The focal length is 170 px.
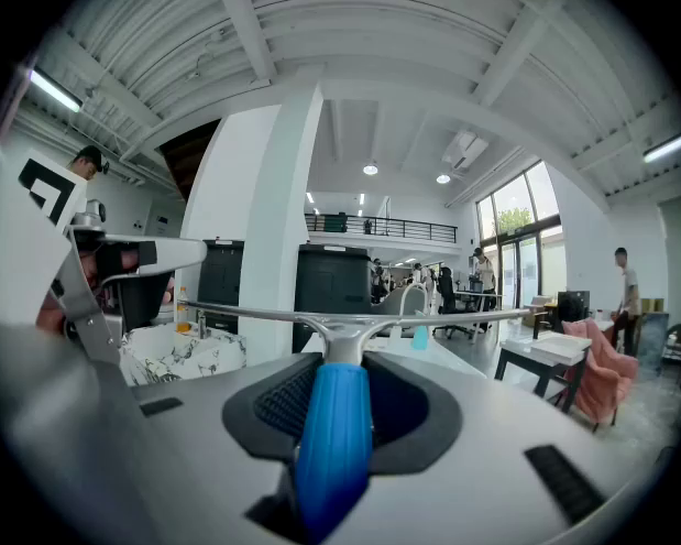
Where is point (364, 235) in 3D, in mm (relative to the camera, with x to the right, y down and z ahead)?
(892, -1383, 5996)

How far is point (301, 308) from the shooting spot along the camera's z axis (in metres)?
1.003

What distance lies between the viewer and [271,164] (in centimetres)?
75.0

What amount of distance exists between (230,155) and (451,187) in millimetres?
7266

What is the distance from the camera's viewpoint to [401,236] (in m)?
5.874

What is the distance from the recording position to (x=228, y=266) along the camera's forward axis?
986 mm

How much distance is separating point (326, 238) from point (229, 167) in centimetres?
491.4

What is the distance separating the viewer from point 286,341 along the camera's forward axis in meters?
0.841

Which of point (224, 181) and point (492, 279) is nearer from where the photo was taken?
point (224, 181)

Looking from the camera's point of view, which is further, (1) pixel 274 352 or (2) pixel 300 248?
(2) pixel 300 248

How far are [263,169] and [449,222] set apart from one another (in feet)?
22.561

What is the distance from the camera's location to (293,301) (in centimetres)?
92.4

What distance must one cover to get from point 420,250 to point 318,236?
384.7 centimetres

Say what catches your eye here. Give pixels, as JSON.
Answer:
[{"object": "squeegee", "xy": [334, 433]}, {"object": "windows", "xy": [517, 239]}]

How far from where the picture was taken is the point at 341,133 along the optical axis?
14.094ft

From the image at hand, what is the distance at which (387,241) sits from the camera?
19.260 feet

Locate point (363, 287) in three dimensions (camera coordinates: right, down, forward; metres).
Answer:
(0.146, 0.098, 1.039)

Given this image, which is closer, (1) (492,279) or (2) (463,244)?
(1) (492,279)
